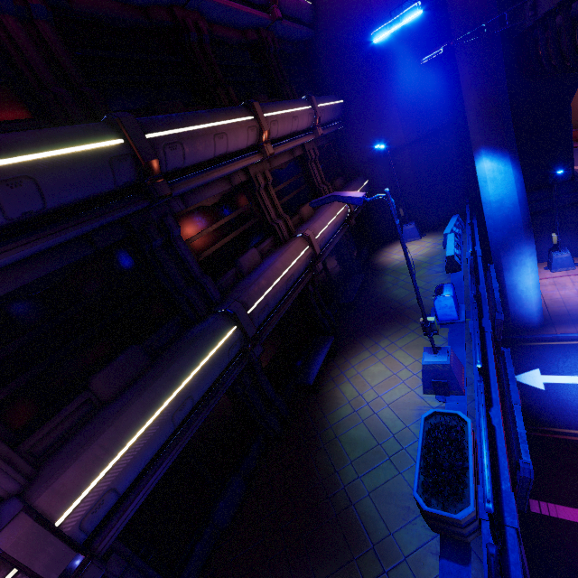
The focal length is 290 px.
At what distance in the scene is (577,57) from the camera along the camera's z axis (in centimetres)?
754

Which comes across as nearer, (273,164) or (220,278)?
(220,278)

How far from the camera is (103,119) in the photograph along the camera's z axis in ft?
18.8

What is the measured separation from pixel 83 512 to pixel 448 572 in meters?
6.16

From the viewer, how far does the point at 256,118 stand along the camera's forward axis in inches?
372

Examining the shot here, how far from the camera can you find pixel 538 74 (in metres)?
12.4

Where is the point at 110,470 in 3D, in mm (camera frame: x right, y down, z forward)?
(-2934, 2979, 4754)

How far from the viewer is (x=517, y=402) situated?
6.86 metres

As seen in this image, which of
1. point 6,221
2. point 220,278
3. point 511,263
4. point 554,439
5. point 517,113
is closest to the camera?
point 6,221

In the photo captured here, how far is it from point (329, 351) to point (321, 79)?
15.4 meters

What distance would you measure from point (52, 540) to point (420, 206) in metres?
20.0

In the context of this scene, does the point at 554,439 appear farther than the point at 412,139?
No

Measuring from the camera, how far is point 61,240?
17.1 ft

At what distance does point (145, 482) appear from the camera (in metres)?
5.48

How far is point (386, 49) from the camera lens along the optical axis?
14828 mm

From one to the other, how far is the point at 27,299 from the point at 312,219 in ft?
32.7

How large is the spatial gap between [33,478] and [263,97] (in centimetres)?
1314

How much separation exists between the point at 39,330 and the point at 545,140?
73.1ft

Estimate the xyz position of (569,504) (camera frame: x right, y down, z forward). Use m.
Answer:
(8.19, 6.29, 8.45)

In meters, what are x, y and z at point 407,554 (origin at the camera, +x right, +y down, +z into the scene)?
(2.27, 5.08, 5.54)

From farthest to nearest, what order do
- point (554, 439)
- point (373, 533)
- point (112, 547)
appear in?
point (554, 439), point (373, 533), point (112, 547)

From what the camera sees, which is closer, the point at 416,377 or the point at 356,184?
the point at 416,377

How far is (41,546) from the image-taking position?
3.89m
